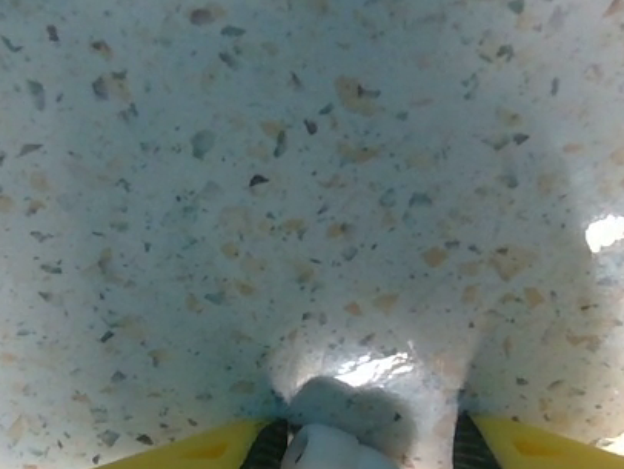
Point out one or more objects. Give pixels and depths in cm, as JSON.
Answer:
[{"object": "table", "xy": [326, 80], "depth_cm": 7.1}]

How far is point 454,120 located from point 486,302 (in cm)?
2.6

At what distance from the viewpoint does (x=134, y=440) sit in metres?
0.096

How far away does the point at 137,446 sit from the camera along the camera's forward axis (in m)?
0.097

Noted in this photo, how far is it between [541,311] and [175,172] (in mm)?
52

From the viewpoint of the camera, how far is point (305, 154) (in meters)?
0.075

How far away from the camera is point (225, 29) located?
0.228 feet

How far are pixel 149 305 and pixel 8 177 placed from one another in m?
0.024

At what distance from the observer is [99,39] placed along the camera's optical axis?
0.072 metres

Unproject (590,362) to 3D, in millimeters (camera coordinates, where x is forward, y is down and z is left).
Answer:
(83, 18, -40)

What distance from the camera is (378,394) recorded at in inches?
3.48

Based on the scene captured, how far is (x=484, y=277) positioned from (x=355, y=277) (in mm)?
17

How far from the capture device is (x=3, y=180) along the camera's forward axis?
0.080 meters

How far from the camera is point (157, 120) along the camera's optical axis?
0.246 feet

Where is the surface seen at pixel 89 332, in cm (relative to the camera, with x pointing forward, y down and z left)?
(8.9, 1.4, 3.2)
